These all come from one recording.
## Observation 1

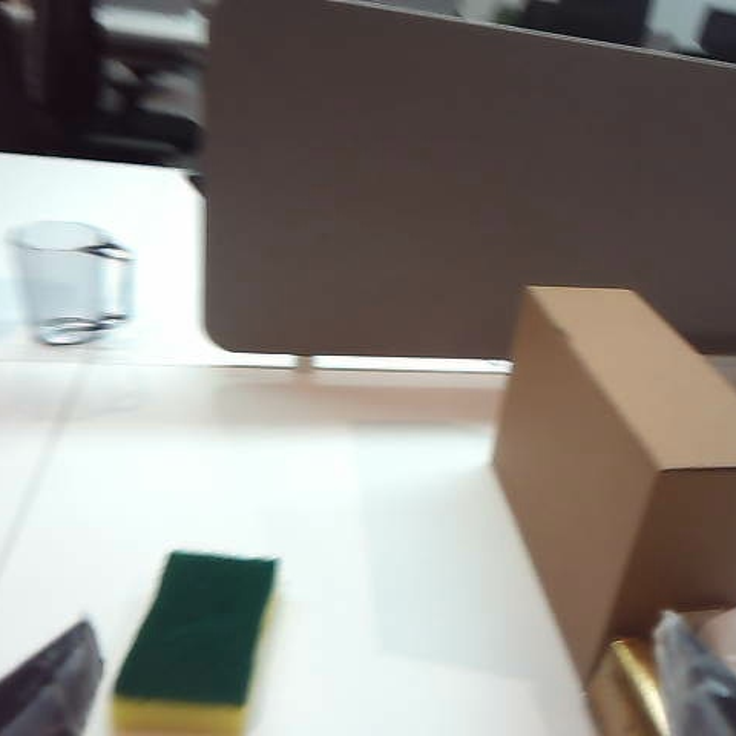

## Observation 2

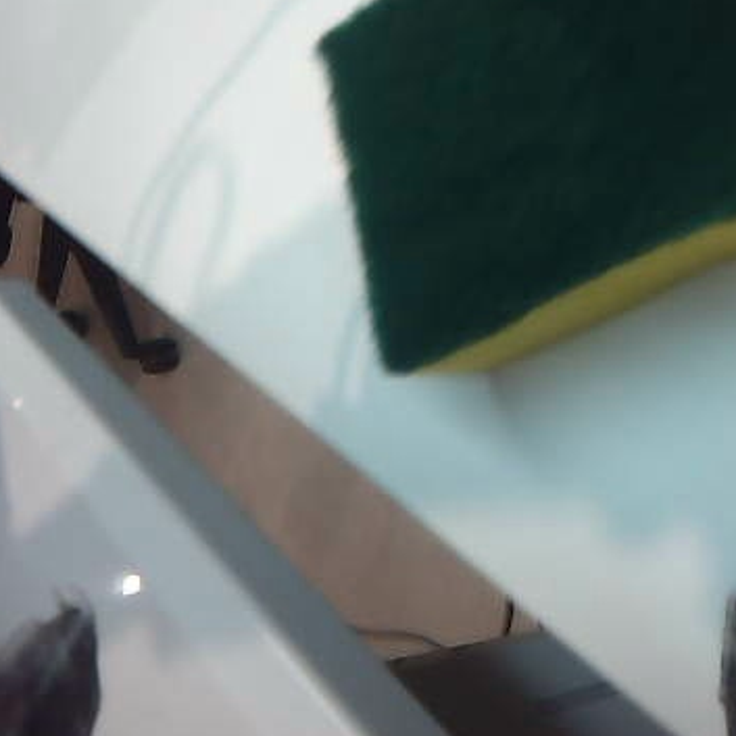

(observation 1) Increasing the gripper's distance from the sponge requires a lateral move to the right.
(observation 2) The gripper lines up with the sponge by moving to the right.
